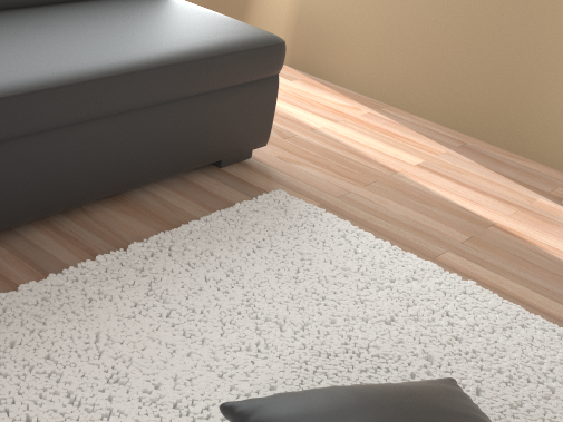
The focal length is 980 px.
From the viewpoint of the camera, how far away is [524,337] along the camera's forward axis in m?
2.66

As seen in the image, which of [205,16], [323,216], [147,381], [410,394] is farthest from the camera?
[205,16]

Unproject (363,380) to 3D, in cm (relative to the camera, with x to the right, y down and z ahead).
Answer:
(18, 38, 235)

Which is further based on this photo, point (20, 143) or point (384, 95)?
point (384, 95)

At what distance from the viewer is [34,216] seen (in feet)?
8.80

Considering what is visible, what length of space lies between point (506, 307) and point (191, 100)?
109 cm

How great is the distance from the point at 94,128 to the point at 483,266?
48.5 inches

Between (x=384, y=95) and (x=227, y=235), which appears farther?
(x=384, y=95)

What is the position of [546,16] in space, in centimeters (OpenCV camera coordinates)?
(101, -75, 378)

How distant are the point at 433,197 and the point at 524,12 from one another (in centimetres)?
91

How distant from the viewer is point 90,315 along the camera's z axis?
2383 millimetres

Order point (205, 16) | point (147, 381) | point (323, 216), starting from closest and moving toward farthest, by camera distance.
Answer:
point (147, 381) → point (323, 216) → point (205, 16)

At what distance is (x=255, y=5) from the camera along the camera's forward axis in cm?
460

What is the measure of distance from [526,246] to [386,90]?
4.13 feet

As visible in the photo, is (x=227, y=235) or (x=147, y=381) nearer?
(x=147, y=381)

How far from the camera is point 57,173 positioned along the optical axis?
267 cm

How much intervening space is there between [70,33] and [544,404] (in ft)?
5.31

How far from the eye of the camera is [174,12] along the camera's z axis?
3.28 metres

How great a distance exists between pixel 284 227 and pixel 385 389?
100 cm

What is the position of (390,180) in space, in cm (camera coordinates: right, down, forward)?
(38, -11, 354)

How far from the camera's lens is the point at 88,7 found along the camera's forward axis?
10.4 feet

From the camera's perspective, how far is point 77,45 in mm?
2780

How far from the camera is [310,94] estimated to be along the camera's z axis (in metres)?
4.26
